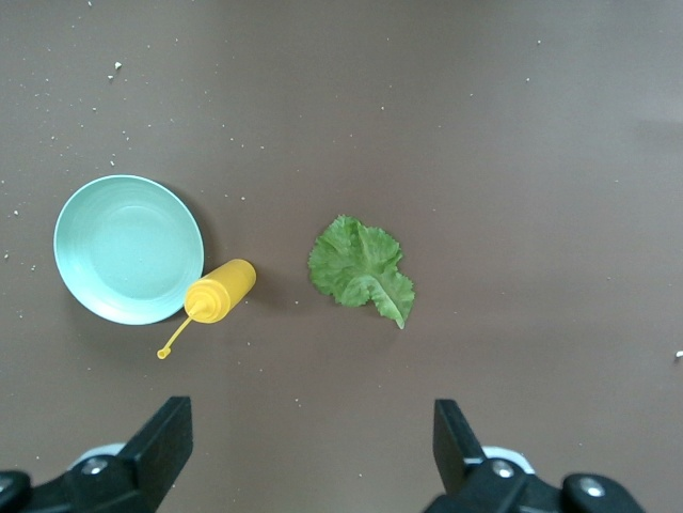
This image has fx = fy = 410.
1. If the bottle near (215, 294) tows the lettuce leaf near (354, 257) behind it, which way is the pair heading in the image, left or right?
Left
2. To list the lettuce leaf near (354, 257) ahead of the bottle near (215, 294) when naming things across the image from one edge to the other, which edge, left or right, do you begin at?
Right
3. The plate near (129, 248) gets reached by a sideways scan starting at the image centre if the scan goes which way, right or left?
Left
